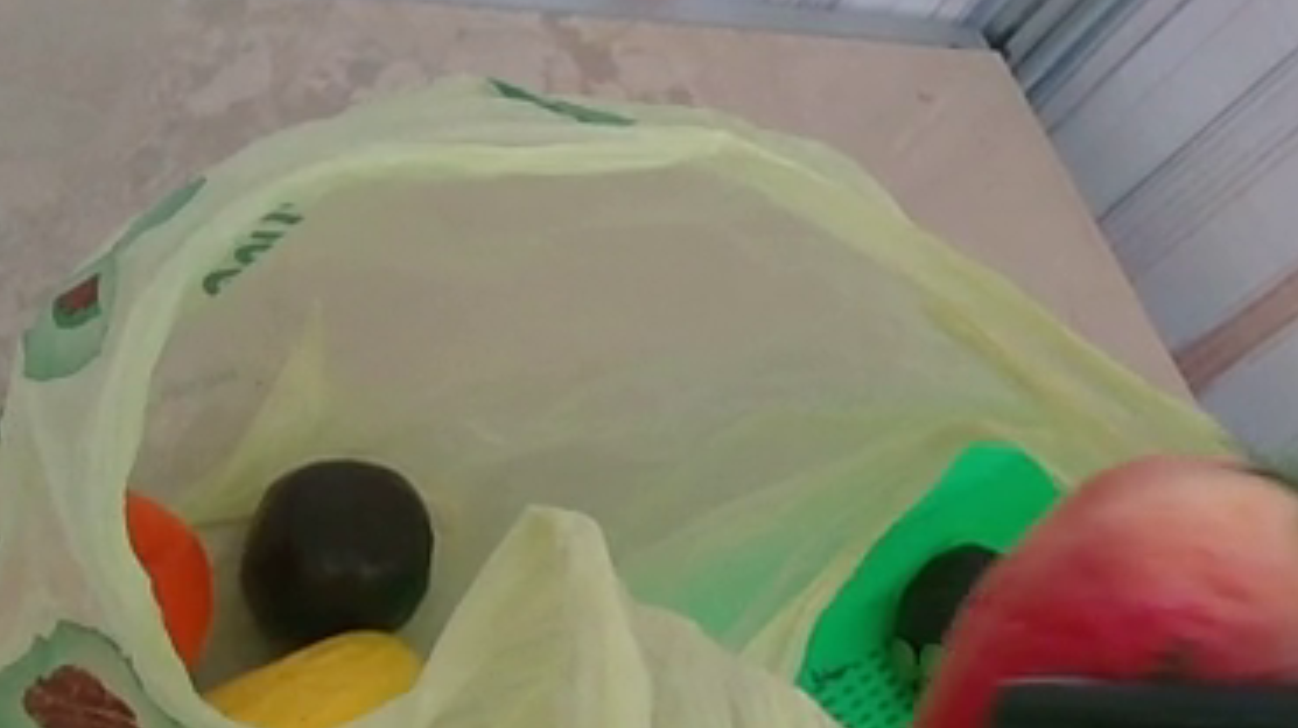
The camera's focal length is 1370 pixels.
the dark round fruit at [337, 558] how wide Answer: 0.058 metres.
